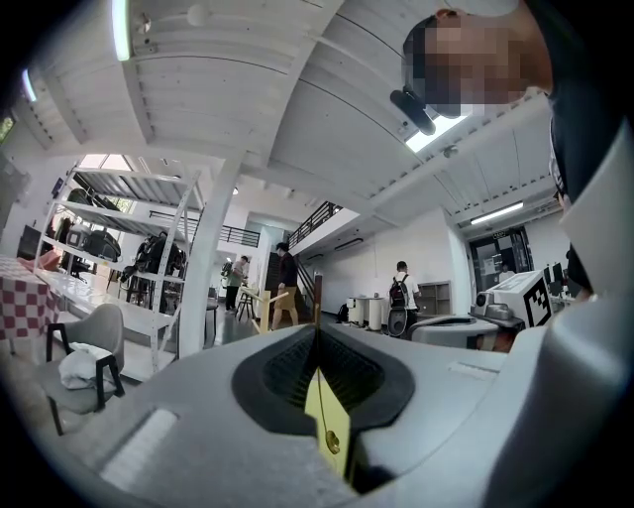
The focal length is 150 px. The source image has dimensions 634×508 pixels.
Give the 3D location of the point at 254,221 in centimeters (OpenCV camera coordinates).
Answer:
(-414.6, -200.7, 916.1)

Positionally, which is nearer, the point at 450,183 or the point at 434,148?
the point at 434,148

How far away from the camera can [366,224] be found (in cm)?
429.5

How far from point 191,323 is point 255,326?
76.99 inches

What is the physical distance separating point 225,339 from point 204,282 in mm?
1176

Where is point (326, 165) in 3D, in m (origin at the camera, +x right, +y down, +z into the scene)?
(0.142, -1.479, 2.315)

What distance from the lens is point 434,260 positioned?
2888 mm

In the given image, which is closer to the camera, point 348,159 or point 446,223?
point 348,159

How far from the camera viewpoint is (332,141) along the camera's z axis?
6.109ft

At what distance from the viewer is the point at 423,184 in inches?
95.07

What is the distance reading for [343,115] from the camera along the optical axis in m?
1.462

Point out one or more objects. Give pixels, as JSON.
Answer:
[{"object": "spoon", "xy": [329, 438]}]

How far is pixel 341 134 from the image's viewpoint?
1.739m

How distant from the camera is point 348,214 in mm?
3734

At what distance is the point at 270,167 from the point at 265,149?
1.244 feet

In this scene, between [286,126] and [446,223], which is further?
[446,223]

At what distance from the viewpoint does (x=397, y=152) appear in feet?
6.166

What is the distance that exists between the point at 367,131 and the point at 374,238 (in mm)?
3455
